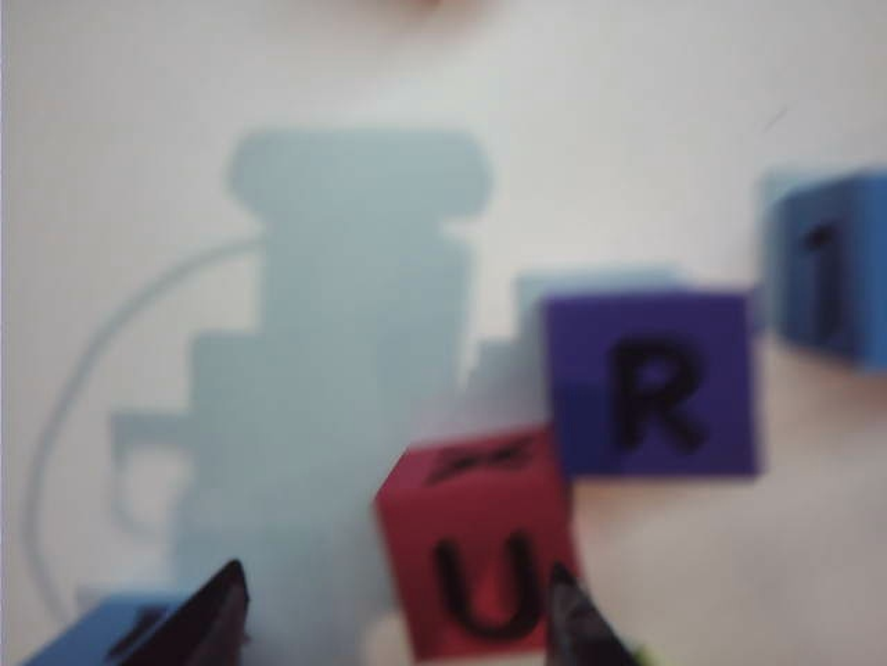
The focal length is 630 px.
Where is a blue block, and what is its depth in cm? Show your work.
Pixel: (833, 222)
Endpoints: (832, 182), (832, 354)
Size in pixels = 354 - 182 = 172 px
Physical size ~ 4.6 cm
Depth = focal length * physical size / size in pixels = 630 * 4.6 / 172 = 16.8 cm
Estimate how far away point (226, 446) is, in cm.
22.9
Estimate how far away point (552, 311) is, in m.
0.161
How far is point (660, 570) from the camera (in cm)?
21.5
